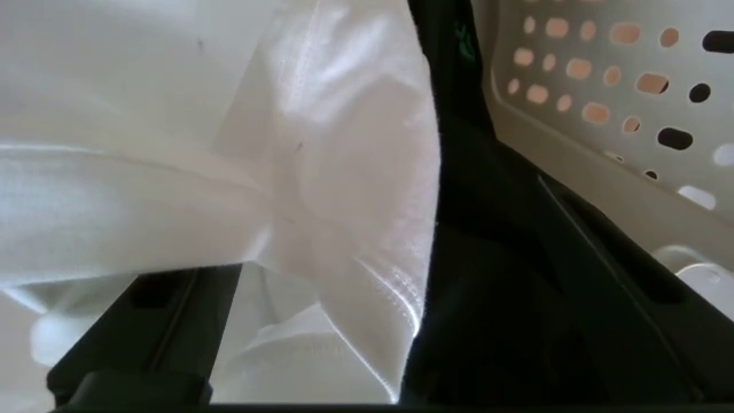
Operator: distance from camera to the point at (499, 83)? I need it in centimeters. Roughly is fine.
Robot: 40 centimeters
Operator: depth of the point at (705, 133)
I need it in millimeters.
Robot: 254 millimeters
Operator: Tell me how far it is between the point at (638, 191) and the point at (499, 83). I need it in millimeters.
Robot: 174 millimeters
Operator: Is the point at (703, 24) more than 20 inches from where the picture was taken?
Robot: no
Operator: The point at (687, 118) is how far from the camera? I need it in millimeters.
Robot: 256 millimeters
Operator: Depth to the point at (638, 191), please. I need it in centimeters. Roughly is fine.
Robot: 29 centimeters
